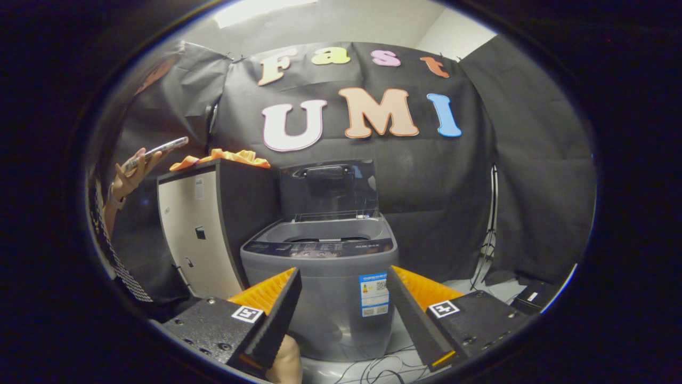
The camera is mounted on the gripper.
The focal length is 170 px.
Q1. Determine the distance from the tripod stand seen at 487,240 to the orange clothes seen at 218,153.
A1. About 1554 mm

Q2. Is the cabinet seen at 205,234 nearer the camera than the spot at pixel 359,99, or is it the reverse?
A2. The cabinet seen at 205,234

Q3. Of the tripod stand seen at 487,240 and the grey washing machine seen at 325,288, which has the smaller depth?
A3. The grey washing machine

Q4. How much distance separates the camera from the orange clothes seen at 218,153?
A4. About 348 mm

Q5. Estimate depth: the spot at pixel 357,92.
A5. About 665 mm

